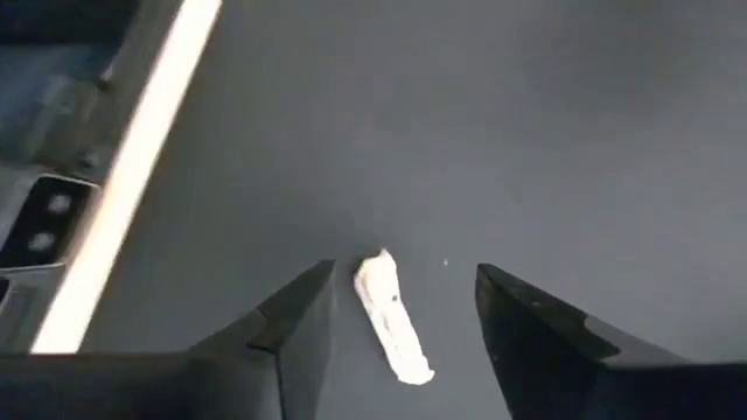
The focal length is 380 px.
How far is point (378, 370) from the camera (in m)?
0.217
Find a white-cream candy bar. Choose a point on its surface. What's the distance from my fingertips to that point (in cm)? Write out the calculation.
Where the fingertips would meet: at (413, 276), depth ≈ 10.9 cm
White-cream candy bar: at (391, 317), depth ≈ 20.2 cm
Ahead = object depth - fingertip depth = 20.2 - 10.9 = 9.3 cm
Right of the fingertips ≈ -0.2 cm
Down from the fingertips ≈ 3.8 cm
Distance = √(ahead² + right² + down²) = √(9.3² + (-0.2)² + 3.8²) = 10.0 cm
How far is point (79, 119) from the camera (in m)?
0.172
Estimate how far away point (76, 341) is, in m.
0.190
